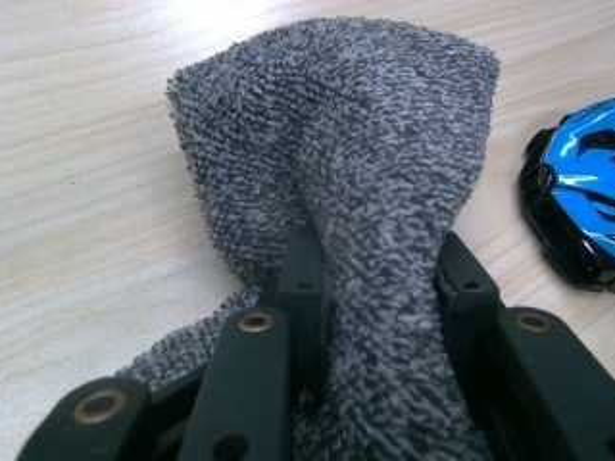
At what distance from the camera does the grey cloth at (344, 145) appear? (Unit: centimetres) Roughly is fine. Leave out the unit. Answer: 9
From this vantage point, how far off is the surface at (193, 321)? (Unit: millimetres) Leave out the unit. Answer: 119
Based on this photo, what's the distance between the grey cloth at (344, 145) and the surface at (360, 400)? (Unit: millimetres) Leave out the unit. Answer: 49
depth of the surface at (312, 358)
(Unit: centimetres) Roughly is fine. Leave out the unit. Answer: 7
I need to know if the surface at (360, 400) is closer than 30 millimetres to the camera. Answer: nope
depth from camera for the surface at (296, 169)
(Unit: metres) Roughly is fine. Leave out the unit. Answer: 0.10
